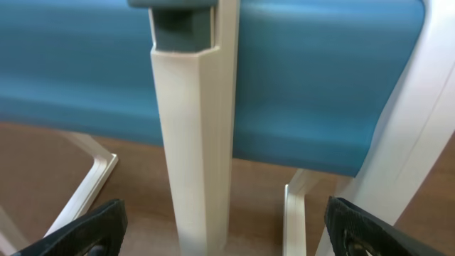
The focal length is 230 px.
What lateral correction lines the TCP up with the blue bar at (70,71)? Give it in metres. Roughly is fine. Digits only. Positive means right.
-0.08

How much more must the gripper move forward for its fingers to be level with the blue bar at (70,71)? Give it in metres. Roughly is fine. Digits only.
0.04

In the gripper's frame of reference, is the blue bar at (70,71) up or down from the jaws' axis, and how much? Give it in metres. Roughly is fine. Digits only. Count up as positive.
0.04

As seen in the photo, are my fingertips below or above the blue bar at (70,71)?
below

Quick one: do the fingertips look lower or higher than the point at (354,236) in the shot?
higher

